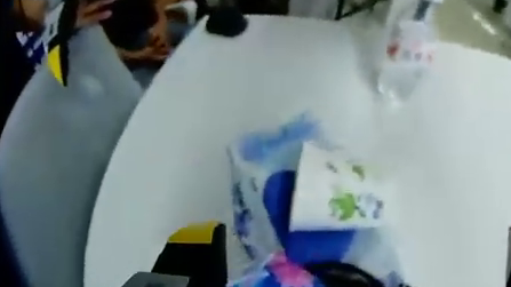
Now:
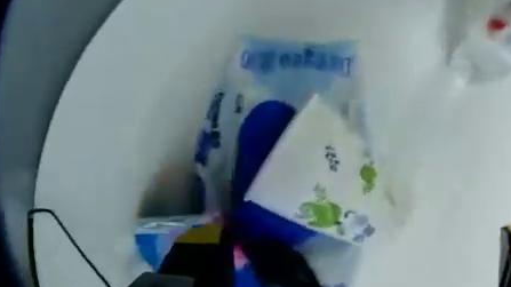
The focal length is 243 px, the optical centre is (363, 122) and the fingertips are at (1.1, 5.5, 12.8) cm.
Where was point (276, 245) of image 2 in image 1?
[329, 263]
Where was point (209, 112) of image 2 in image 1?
[234, 199]
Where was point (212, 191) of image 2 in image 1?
[262, 249]
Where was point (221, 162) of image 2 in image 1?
[259, 228]
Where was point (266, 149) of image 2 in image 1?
[288, 196]
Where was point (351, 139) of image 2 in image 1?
[336, 153]
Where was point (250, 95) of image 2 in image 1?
[259, 175]
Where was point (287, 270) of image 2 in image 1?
[346, 278]
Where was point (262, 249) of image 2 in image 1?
[320, 267]
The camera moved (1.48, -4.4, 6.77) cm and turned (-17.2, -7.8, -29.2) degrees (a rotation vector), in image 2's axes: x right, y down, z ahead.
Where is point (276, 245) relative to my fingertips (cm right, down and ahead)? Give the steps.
Same point in image 1: (329, 263)
Lens distortion: noticeable, but triangulation still works here
Corrected for the turn = (329, 263) rotated by (17.2, 7.8, 29.2) degrees = (323, 157)
Shift in y = 157 - 245 = -88 px
Pixels from centre = 157 - 122 = 35 px
Depth = (focal length * move down - pixels from centre * move ahead) / shift = (243 * (-4.4) - 35 * 6.77) / (-88) = (-1069.2 - 236.95) / (-88) = -1306.15 / (-88) = 14.8 cm
Right of the camera ≈ -6.2 cm
Down from the camera ≈ 8.6 cm
Offset = (right, down, depth) - fingertips = (-6.2, 8.6, 14.8) - (1.1, 5.5, 12.8) = (-7.3, 3.1, 2.0) cm
Is that point where the fingertips would close? no
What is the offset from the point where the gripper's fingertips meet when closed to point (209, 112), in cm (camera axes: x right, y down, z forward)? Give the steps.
Same point in image 1: (234, 199)
Lens distortion: noticeable, but triangulation still works here
Corrected for the turn = (234, 199) rotated by (17.2, 7.8, 29.2) degrees = (272, 66)
Shift in x = 272 - 209 = 63 px
Pixels from centre = 272 - 363 = -91 px
Depth = (focal length * move right - pixels from centre * move ahead) / shift = (243 * 1.48 - (-91) * 6.77) / 63 = (359.64 - (-616.07)) / 63 = 975.71 / 63 = 15.5 cm
Right of the camera ≈ -11.5 cm
Down from the camera ≈ -0.7 cm
Offset = (right, down, depth) - fingertips = (-11.5, -0.7, 15.5) - (1.1, 5.5, 12.8) = (-12.6, -6.2, 2.7) cm
Is that point where the fingertips would close? no
